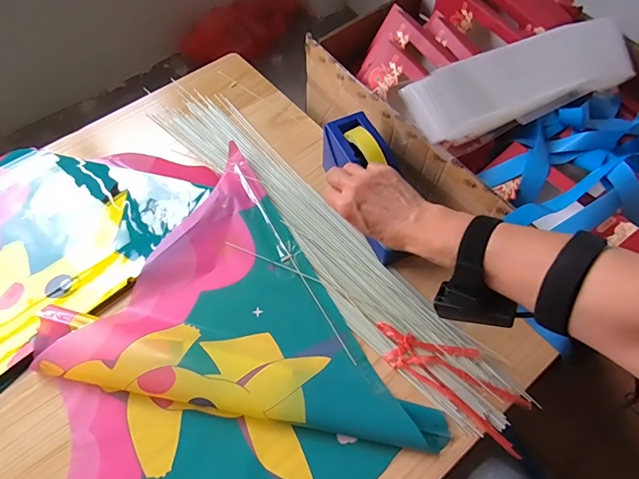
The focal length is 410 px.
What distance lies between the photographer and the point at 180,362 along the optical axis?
1.587 feet

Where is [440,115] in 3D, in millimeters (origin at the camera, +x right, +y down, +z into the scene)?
(161, -165, 540)

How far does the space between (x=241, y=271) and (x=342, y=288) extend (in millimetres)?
145

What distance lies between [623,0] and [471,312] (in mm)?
745

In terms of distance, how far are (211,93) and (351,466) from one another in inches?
25.48

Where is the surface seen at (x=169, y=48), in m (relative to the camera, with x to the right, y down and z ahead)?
(-0.592, -0.756, 1.608)

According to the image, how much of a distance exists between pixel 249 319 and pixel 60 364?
228 millimetres

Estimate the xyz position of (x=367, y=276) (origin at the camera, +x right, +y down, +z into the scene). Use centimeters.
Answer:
(6.5, 5.0, 55.7)

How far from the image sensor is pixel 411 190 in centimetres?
40.6

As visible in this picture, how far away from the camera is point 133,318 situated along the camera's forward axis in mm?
530

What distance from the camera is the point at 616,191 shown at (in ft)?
1.61

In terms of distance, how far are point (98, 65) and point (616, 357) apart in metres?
1.77

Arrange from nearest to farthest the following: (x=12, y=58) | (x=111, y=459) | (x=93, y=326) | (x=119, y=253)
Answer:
(x=111, y=459) < (x=93, y=326) < (x=119, y=253) < (x=12, y=58)

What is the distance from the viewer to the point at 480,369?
487 millimetres

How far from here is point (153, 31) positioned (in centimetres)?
155.3

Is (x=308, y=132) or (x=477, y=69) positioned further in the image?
(x=308, y=132)

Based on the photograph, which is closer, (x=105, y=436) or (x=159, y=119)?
(x=105, y=436)

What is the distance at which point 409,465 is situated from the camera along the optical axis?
44.7 cm

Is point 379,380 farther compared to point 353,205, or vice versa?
point 379,380

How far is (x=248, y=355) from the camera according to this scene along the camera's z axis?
1.644ft

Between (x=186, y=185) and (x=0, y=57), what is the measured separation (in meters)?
1.21

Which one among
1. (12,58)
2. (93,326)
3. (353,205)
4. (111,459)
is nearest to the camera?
(353,205)

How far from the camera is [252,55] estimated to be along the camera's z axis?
152.1 cm
